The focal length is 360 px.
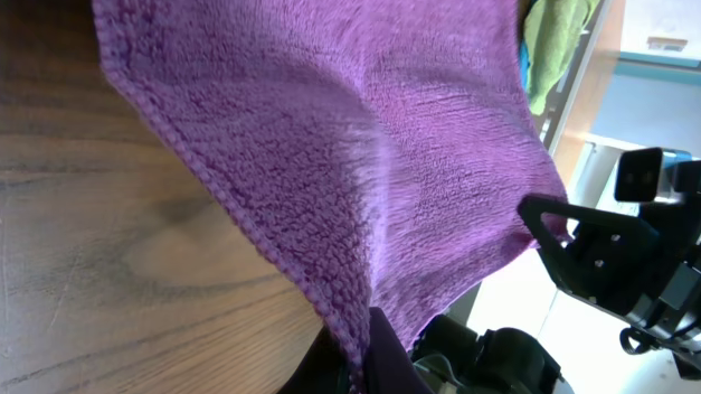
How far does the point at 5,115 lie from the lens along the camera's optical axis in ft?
0.33

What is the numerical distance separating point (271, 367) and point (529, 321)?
11.426ft

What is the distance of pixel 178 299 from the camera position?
0.550 feet

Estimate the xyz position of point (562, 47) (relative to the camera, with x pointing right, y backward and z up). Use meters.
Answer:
(0.272, -0.458, 0.191)

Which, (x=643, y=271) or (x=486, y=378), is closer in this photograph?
(x=643, y=271)

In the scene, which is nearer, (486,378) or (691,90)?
(486,378)

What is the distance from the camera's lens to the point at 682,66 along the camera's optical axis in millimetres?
1984

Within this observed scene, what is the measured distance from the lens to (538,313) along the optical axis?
311.6 centimetres

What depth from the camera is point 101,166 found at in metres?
0.12

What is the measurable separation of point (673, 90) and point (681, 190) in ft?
10.29

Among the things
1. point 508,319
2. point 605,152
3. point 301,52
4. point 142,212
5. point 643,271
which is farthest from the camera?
point 508,319

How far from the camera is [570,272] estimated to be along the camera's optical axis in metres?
0.25

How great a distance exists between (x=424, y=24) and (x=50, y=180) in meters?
0.22

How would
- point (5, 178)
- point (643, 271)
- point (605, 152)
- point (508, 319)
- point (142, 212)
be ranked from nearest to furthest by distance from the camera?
point (5, 178)
point (142, 212)
point (643, 271)
point (605, 152)
point (508, 319)

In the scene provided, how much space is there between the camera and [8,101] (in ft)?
0.33

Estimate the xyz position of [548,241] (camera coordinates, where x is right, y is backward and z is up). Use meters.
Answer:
(0.141, -0.255, -0.031)

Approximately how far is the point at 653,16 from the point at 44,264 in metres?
1.92

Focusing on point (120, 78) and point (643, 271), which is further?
point (643, 271)

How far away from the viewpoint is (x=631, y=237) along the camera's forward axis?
238 mm

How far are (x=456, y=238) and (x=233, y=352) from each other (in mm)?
150

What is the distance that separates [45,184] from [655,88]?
11.329 feet

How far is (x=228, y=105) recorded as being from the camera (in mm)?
129

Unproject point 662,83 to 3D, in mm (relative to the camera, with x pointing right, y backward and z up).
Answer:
(2228, -2540, 811)
